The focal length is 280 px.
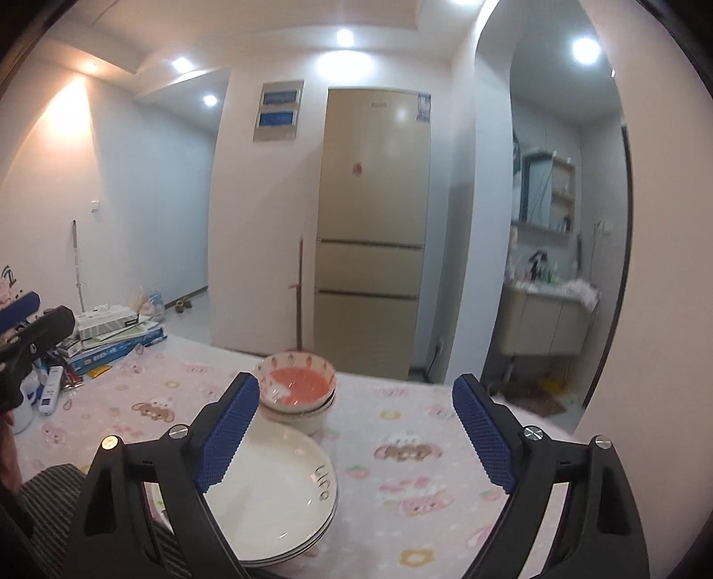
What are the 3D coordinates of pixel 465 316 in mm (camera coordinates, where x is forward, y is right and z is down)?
(1411, 597, 90)

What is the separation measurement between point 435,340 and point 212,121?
3.504m

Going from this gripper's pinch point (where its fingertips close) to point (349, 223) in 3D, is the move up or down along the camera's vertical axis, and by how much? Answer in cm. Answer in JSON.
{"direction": "up", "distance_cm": 39.3}

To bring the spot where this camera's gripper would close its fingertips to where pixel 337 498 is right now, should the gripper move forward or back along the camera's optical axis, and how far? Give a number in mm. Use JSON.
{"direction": "forward", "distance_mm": 92}

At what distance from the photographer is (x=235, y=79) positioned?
145.7cm

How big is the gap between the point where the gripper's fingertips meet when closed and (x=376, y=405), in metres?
0.364

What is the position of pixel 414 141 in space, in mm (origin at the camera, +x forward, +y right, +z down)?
(1131, 278, -757)

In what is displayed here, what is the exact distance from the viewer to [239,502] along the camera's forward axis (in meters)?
0.222

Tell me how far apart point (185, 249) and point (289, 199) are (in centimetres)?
221.3

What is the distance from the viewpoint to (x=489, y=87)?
106.4 centimetres

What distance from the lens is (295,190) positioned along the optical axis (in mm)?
1678

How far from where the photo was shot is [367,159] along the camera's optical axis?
1.164 meters

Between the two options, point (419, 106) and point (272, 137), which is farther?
point (272, 137)

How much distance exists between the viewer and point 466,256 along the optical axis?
1349 millimetres

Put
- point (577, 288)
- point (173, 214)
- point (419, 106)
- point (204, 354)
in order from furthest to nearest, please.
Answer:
point (173, 214), point (577, 288), point (419, 106), point (204, 354)

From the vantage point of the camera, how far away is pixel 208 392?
429 mm

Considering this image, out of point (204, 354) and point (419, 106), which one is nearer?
point (204, 354)

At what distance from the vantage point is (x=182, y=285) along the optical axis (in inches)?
121.16

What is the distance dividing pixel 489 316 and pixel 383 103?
1.258 meters

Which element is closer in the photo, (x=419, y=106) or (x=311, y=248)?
(x=419, y=106)

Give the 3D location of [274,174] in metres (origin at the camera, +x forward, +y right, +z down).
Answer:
(1.656, -0.552, -0.852)

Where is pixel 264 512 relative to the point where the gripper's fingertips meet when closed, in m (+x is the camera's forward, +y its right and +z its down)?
(0.088, -0.100, 0.192)

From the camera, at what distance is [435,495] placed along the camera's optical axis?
0.872ft

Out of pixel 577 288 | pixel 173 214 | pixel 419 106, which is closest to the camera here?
pixel 419 106

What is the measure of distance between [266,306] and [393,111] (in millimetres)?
1479

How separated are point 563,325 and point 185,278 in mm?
4004

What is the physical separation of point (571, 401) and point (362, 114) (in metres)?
2.371
